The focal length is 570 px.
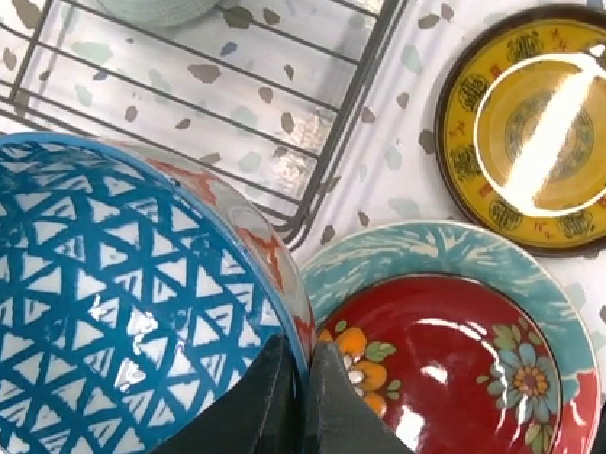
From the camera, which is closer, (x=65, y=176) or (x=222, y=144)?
(x=65, y=176)

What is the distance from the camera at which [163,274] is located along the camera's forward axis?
185 mm

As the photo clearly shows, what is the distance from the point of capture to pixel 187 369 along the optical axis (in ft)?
0.603

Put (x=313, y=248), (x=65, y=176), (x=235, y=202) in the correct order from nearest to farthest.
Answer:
1. (x=235, y=202)
2. (x=65, y=176)
3. (x=313, y=248)

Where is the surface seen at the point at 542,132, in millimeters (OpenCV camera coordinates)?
(150, -59, 347)

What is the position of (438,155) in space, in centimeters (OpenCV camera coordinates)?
(8.2, -4.3, 33.9)

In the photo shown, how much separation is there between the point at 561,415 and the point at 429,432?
0.081 meters

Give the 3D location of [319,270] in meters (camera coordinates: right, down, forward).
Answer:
(0.010, 0.027, 0.343)

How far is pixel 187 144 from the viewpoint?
0.374 m

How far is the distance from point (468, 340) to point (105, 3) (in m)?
0.294

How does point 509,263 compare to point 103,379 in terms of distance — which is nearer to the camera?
point 103,379

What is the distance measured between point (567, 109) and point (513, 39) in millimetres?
54

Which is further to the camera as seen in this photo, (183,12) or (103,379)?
(183,12)

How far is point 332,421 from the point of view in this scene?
0.088 meters

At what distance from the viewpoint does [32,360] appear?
0.585 ft

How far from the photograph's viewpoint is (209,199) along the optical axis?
129mm

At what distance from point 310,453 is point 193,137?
0.317m

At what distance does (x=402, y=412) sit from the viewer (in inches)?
13.46

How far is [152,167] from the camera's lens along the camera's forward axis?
0.412 feet

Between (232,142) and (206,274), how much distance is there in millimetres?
203

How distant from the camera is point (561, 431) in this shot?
1.086 ft

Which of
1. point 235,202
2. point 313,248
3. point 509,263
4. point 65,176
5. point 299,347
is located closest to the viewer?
point 299,347

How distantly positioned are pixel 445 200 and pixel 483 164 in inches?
1.27
